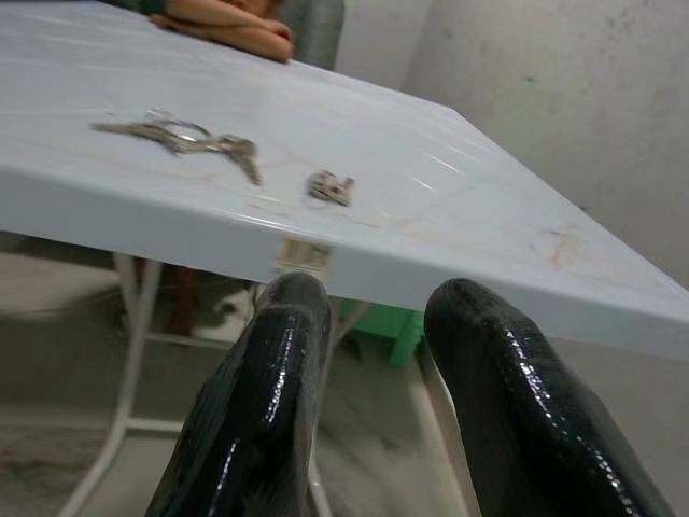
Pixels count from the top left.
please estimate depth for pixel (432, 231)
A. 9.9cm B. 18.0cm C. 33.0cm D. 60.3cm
C
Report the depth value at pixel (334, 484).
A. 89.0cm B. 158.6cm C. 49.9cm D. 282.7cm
A
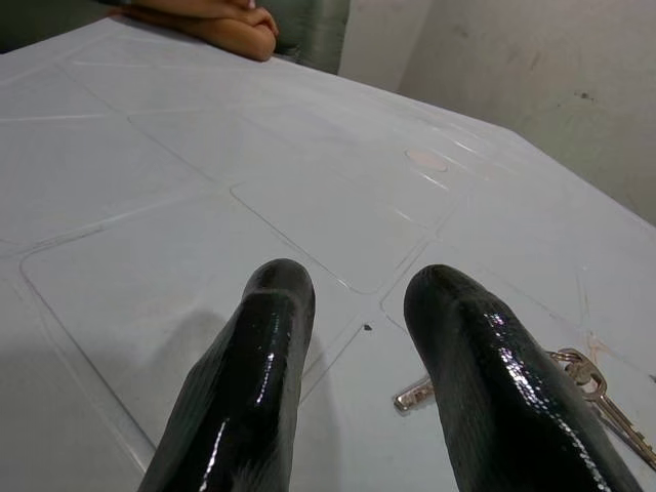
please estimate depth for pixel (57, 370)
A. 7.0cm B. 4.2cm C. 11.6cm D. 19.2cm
C
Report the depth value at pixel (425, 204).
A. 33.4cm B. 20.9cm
A
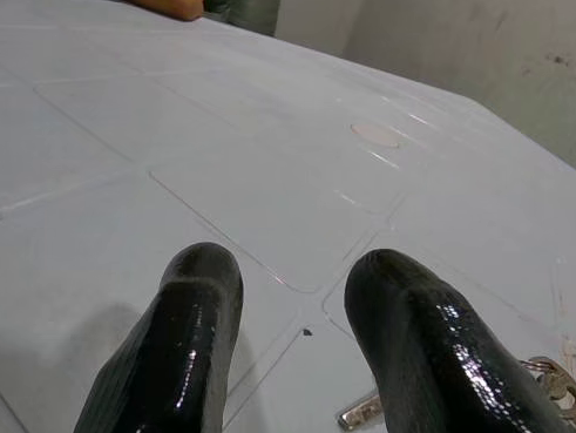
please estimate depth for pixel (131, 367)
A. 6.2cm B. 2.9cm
A
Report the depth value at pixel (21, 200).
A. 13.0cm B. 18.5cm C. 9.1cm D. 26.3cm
B
